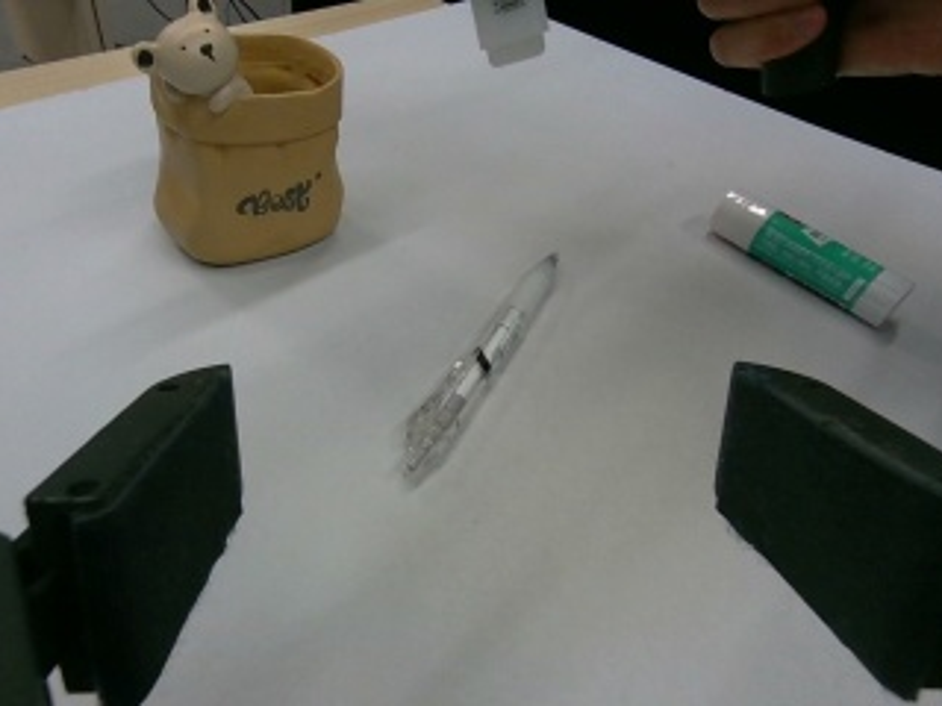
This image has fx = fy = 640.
Measuring sideways from the cup, which edge of the frame, right or left, could a ruler reach in the shortest distance? -> left
In standard image coordinates, is the x value of the cup greater than half the image width? -> no
